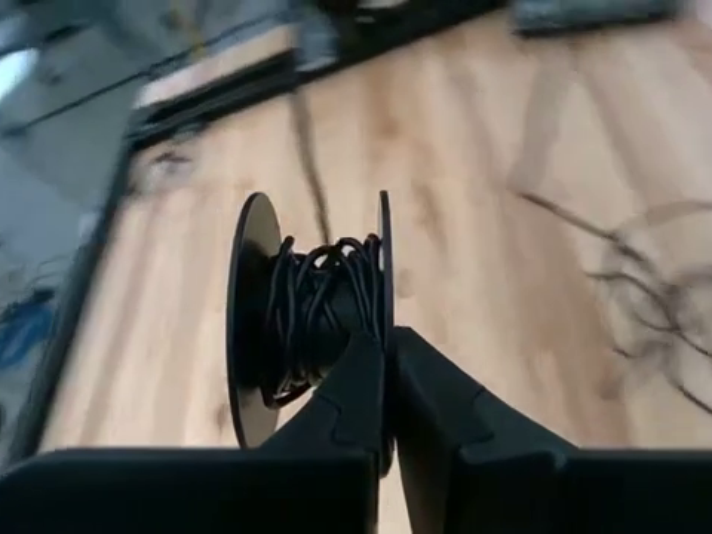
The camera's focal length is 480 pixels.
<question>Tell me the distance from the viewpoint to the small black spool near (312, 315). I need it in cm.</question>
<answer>I'd say 11.9 cm.</answer>
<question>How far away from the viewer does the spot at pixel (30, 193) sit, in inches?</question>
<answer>I'd say 98.8 in.</answer>
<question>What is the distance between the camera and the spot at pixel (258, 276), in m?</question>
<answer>It's about 0.123 m away.</answer>
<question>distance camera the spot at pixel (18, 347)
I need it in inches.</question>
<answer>The spot at pixel (18, 347) sits about 72.1 in away.</answer>
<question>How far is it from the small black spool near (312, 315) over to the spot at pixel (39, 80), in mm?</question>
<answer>Estimated: 4172 mm.</answer>
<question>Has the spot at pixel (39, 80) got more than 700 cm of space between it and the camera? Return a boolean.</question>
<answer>false</answer>
